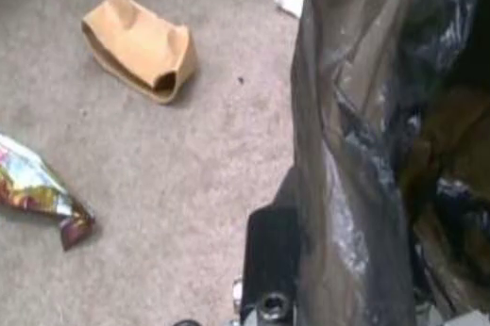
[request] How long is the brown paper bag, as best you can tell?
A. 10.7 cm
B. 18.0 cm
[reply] B
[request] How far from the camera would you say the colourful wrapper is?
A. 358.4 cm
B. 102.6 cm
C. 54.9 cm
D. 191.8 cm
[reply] C
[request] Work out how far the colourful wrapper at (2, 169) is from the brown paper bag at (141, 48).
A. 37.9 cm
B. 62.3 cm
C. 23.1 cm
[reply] C
